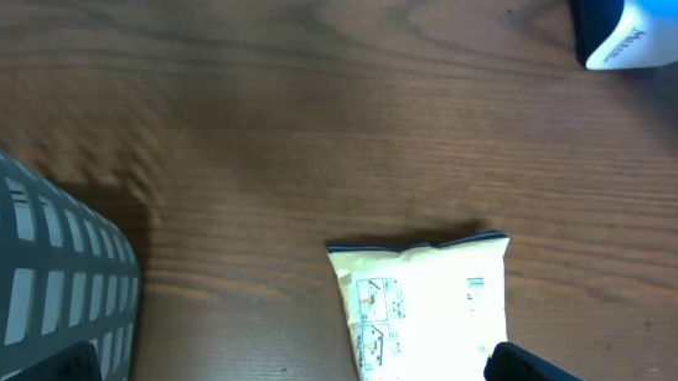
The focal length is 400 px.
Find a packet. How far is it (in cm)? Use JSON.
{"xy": [423, 292], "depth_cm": 28.7}
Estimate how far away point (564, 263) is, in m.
0.33
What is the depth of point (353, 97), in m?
0.35
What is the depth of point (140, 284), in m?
0.33
